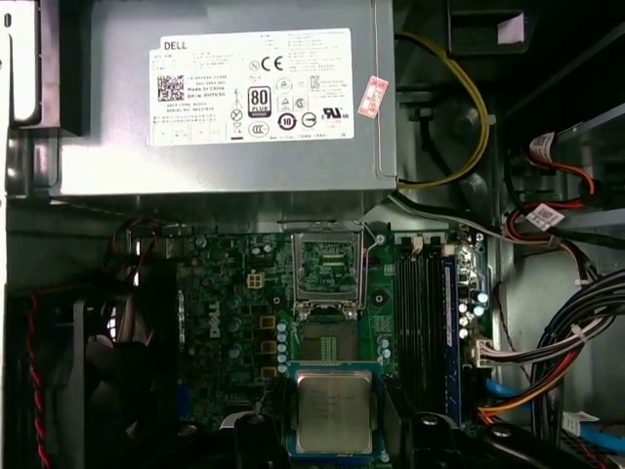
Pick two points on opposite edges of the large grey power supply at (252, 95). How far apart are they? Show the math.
Actual span ≈ 11.6 cm
Edge pixels: (91, 97), (394, 94)
Span in the image = sqrt((394 - 91)^2 + (97 - 94)^2) = 303 px
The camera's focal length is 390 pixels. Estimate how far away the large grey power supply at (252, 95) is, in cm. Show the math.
Depth = focal length * actual span / span in the image = 390 * 11.6 / 303 = 14.9 cm
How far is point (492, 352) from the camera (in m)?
0.248
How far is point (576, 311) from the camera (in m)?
0.225
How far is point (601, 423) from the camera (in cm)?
28.4
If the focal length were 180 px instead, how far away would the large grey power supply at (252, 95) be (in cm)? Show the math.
Depth = focal length * actual span / span in the image = 180 * 11.6 / 303 = 6.9 cm
